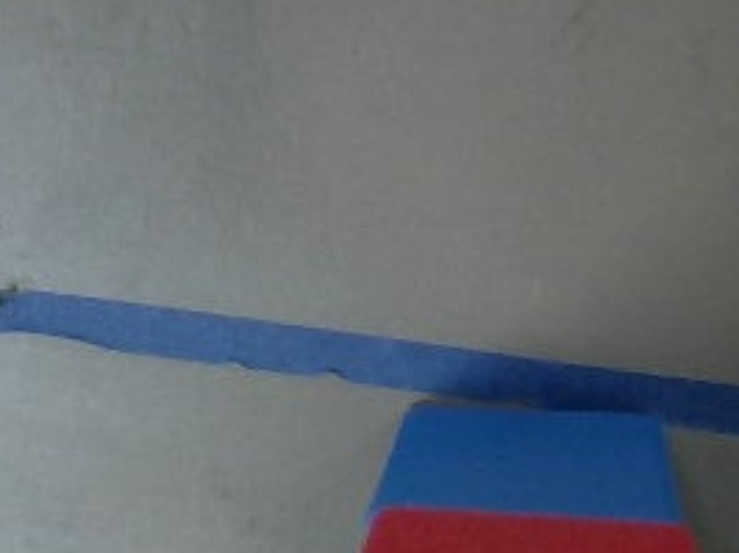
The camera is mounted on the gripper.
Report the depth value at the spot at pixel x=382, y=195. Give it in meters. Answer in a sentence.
The z-distance from the camera to the spot at pixel x=382, y=195 is 0.234 m.
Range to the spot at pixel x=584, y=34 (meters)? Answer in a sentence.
The distance between the lens and the spot at pixel x=584, y=34 is 0.222 m.
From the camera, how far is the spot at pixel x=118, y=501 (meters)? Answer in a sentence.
The distance between the lens and the spot at pixel x=118, y=501 is 0.258 m.
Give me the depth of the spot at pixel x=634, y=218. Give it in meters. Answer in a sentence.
The spot at pixel x=634, y=218 lies at roughly 0.229 m from the camera.
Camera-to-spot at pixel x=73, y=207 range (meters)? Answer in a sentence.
From the lens, the spot at pixel x=73, y=207 is about 0.243 m away.
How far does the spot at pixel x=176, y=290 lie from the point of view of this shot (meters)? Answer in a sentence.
The spot at pixel x=176, y=290 is at a depth of 0.245 m.
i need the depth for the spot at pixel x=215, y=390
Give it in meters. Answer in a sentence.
The estimated depth of the spot at pixel x=215, y=390 from the camera is 0.249 m.
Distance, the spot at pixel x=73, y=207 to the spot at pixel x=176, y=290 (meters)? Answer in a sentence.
The actual distance between the spot at pixel x=73, y=207 and the spot at pixel x=176, y=290 is close to 0.024 m.
